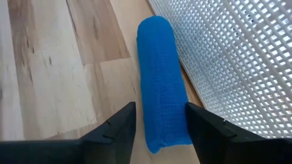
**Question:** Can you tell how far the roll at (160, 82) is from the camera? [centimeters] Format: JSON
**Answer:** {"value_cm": 11.1}

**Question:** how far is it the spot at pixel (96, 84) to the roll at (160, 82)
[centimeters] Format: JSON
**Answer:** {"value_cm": 5.2}

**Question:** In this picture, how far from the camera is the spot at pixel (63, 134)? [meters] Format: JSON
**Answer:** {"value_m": 0.099}

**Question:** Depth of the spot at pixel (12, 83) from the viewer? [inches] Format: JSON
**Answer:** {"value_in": 4.0}

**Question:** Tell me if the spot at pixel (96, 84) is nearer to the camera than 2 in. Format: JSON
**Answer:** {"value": false}

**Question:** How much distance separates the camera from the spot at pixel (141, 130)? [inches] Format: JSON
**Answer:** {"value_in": 4.6}

